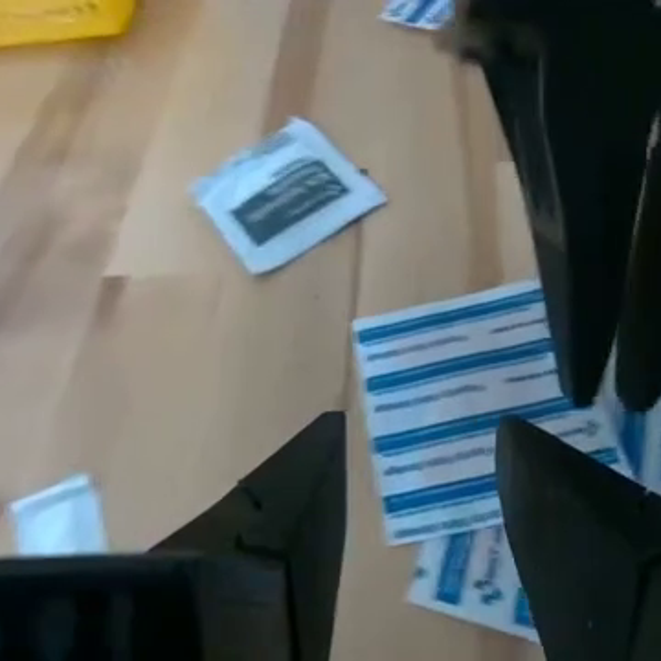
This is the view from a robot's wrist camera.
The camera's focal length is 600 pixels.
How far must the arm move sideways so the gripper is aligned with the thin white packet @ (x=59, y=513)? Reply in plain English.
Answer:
Taken left-right from the claw, the thin white packet @ (x=59, y=513) is located 93 mm left.
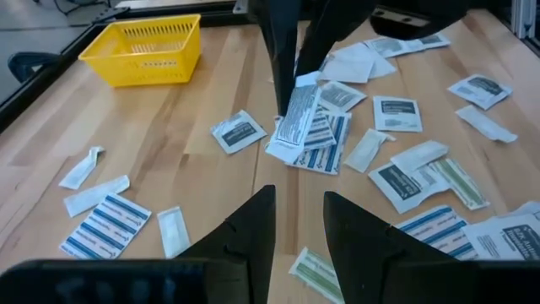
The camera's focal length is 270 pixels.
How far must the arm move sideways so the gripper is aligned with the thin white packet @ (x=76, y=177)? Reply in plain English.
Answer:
Taken left-right from the claw, the thin white packet @ (x=76, y=177) is located 227 mm left.
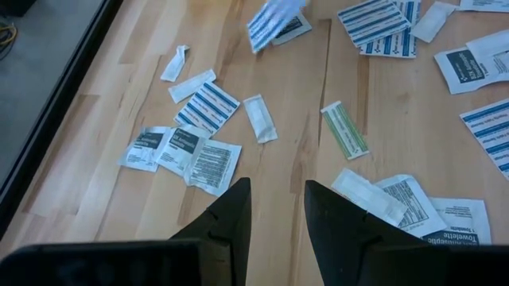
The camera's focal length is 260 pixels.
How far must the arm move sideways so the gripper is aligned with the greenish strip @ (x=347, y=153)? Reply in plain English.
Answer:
Taken left-right from the claw, the greenish strip @ (x=347, y=153) is located 74 mm right.
